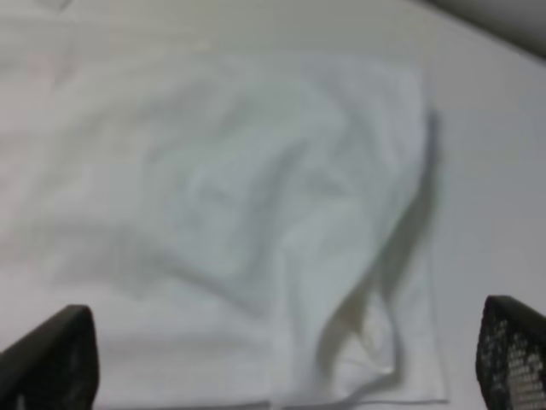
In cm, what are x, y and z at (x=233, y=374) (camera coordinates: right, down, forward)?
(-2.0, 8.7, 27.0)

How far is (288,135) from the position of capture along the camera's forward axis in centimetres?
33.2

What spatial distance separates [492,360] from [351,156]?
0.227 metres

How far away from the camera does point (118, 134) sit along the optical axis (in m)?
0.304

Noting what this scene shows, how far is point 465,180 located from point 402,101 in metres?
0.070

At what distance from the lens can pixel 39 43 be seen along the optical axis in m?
0.323

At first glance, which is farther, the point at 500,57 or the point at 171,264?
the point at 500,57

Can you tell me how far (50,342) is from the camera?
96 mm

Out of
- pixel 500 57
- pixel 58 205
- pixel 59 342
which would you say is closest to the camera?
pixel 59 342

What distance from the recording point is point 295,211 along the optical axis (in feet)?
1.047

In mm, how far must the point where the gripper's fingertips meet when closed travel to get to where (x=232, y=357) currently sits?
162

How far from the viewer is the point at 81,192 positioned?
0.291 meters

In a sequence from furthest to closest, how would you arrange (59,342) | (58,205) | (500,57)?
(500,57)
(58,205)
(59,342)

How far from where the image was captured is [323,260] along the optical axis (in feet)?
0.972

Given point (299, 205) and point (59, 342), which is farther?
point (299, 205)

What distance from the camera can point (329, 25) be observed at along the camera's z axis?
38.0cm

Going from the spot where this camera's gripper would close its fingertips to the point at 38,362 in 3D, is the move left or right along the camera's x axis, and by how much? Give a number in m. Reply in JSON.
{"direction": "left", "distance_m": 0.045}

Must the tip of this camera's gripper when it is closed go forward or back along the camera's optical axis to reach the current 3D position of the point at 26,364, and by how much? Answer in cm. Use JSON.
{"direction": "back", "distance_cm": 3.1}

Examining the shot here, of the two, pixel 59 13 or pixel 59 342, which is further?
pixel 59 13

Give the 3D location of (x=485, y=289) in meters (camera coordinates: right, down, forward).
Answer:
(0.137, 0.052, 0.330)

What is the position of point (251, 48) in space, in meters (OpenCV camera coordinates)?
(-0.014, -0.110, 0.355)

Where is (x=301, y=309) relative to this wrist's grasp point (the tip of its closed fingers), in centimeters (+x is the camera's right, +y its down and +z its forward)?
(1.2, 2.5, 16.2)

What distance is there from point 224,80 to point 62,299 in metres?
0.166

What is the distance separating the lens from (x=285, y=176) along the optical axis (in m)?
0.324

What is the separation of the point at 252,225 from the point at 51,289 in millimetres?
115

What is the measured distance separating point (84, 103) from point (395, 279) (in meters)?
0.217

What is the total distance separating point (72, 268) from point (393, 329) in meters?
0.182
